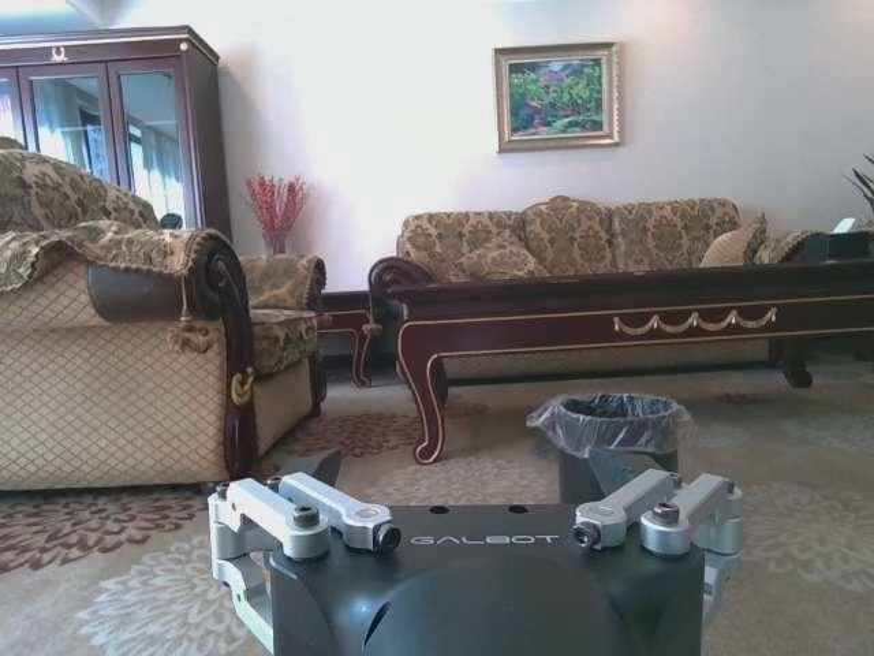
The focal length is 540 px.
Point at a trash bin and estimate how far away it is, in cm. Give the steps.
Position in the image: (605, 422)
Endpoints: (560, 453), (685, 409)
Span in the image = sqrt((685 - 560)**2 + (453 - 409)**2) = 133 px
Physical span ~ 23.3 cm
Depth = focal length * physical span / span in the image = 540 * 23.3 / 133 = 94.6 cm
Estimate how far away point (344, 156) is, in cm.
350.2
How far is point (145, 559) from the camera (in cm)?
105.0
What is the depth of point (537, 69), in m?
3.43
